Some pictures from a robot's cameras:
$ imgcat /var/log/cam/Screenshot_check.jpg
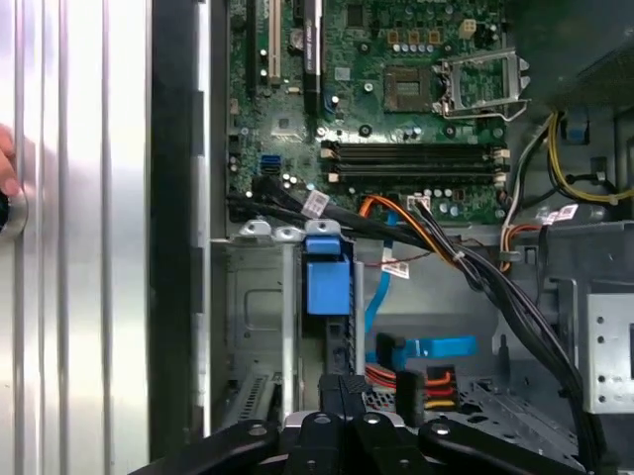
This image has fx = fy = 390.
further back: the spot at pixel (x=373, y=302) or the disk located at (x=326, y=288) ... the spot at pixel (x=373, y=302)
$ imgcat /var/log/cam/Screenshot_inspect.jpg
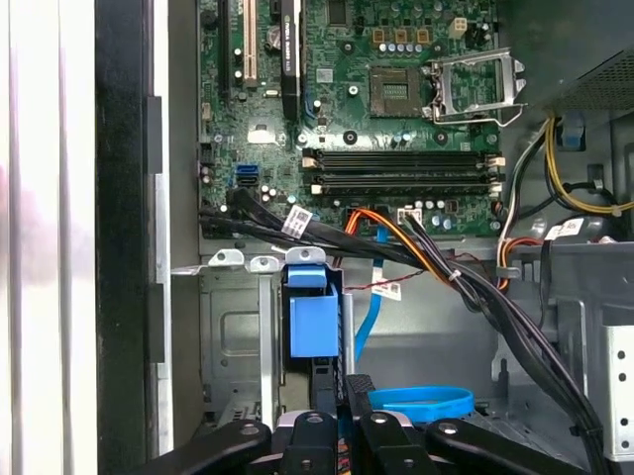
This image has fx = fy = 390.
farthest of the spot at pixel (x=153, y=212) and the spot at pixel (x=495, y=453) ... the spot at pixel (x=153, y=212)
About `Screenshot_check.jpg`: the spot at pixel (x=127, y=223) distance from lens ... 36.1cm
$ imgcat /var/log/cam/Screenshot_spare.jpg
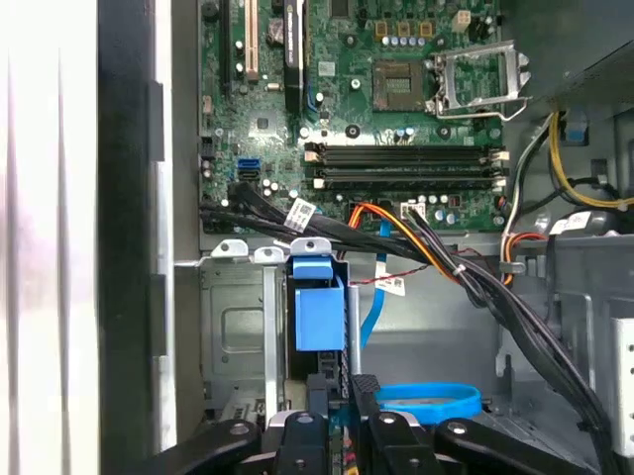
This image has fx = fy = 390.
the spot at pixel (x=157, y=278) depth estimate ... 15.3cm
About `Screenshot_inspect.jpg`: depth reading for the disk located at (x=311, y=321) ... 17.2cm
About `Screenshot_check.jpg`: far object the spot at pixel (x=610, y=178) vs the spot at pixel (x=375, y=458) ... the spot at pixel (x=610, y=178)
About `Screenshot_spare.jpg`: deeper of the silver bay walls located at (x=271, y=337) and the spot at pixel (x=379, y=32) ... the spot at pixel (x=379, y=32)
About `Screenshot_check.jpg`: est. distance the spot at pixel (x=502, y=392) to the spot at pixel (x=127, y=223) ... 37.0cm
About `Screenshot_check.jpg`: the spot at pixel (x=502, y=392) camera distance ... 34.3cm
